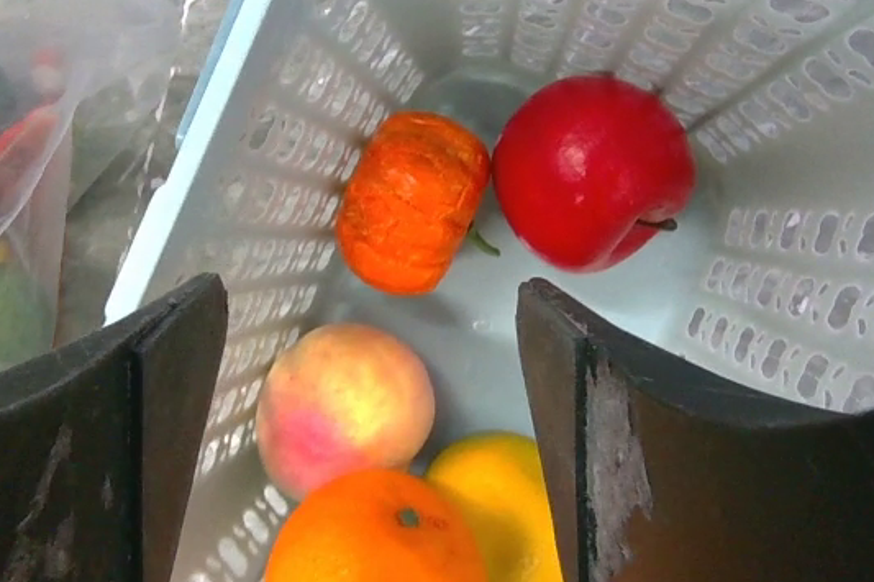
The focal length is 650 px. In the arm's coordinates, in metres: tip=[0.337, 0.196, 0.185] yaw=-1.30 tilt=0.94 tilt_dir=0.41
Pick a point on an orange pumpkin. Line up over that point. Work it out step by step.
Orange pumpkin: pixel (414, 192)
Spot straight below the gripper: (438, 262)
Gap right in the image ≈ -0.009 m
Gap up in the image ≈ 0.027 m
Image right, in the arm's axes = (cos(yaw), sin(yaw)) = (cos(-1.30), sin(-1.30)) = (0.267, -0.964)
Image up, in the arm's axes = (-sin(yaw), cos(yaw)) = (0.964, 0.267)
Move = gap right × image right + gap up × image up = -0.009 × (0.267, -0.964) + 0.027 × (0.964, 0.267) = (0.024, 0.016) m
Goal = tip + move = (0.337, 0.196) + (0.024, 0.016) = (0.361, 0.212) m
Distance to move = √(0.024² + 0.016²) = 0.029 m
Lined up already (within 0.02 m)? 0.029 ≥ 0.02, so no
